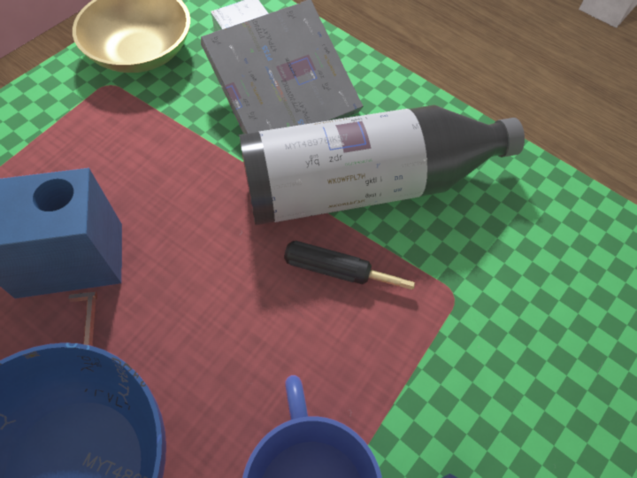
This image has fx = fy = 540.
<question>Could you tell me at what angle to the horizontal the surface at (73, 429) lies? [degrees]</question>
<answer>~0 deg</answer>
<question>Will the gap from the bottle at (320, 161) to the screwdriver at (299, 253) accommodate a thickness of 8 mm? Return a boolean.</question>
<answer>true</answer>
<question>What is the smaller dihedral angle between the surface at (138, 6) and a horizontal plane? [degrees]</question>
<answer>~54 deg</answer>
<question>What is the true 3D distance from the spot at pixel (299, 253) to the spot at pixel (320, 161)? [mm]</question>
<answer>~69 mm</answer>
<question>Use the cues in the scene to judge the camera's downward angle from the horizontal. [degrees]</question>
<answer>~61 deg</answer>
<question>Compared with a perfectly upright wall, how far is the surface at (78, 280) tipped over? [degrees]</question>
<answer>~0 deg</answer>
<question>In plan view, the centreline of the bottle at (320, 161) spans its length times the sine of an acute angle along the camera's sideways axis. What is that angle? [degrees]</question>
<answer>~76 deg</answer>
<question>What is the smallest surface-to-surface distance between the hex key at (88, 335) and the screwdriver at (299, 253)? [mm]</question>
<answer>~140 mm</answer>
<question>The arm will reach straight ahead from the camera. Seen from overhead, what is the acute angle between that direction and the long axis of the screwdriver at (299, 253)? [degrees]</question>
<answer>~75 deg</answer>
